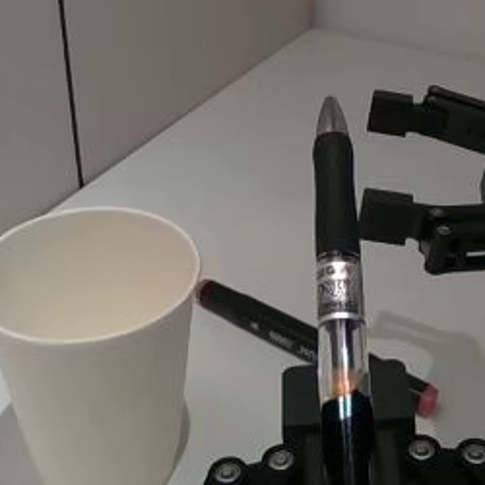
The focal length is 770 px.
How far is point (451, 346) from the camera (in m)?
0.445
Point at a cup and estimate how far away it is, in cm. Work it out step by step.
Pixel: (82, 293)
Edges: (58, 211), (164, 482)
Apparent size = √((164 − 58)² + (482 − 211)²) = 291 px
Real size ≈ 12.9 cm
Depth = focal length × real size / apparent size = 770 × 12.9 / 291 = 34.1 cm
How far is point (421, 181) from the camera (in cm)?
61.4
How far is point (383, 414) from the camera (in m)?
0.156
